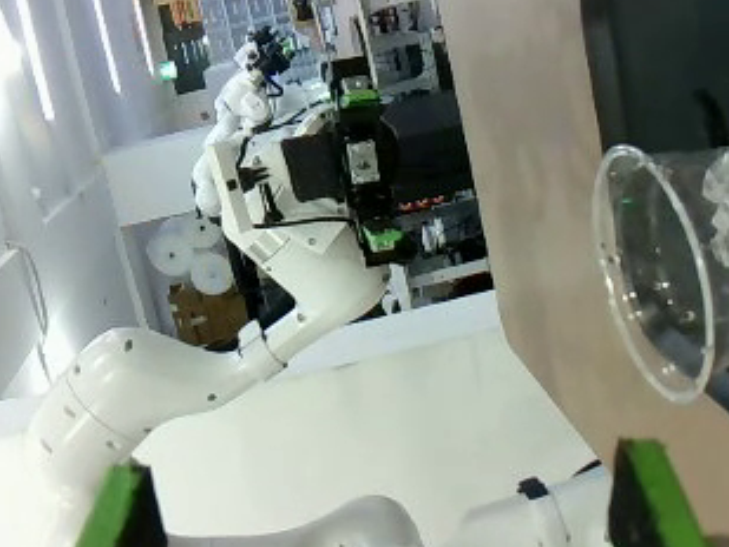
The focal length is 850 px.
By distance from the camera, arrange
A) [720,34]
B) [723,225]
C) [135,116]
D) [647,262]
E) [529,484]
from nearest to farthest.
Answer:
[723,225] < [647,262] < [720,34] < [529,484] < [135,116]

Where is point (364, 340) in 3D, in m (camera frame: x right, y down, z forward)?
(0.001, 0.160, 1.993)

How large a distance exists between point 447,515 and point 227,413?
1.958 feet

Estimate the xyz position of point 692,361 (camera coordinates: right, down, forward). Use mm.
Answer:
(120, 33, 293)

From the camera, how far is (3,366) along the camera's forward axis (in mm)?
3673

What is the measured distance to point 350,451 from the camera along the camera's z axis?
6.390 feet

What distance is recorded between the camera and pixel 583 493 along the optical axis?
902 millimetres

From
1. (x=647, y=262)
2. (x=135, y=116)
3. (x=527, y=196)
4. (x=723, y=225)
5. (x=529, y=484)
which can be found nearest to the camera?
(x=723, y=225)

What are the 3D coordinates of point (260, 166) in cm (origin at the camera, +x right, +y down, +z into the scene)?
(-8.4, -8.6, 67.3)

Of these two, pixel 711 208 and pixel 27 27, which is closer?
pixel 711 208

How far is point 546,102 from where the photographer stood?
0.676m

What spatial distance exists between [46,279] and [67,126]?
119.1 cm

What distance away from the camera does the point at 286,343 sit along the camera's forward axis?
829 mm

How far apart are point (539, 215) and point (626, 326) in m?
0.457

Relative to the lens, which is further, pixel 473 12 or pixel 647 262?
pixel 473 12

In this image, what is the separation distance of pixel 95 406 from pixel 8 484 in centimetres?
128.9

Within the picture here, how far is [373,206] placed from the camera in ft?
2.022

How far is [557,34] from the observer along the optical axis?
60.6cm

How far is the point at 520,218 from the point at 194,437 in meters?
1.262

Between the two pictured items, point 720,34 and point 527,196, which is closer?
point 720,34

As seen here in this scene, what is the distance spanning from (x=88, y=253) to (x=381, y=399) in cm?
373.8

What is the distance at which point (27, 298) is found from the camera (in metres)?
4.081

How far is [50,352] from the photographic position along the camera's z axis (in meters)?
4.276
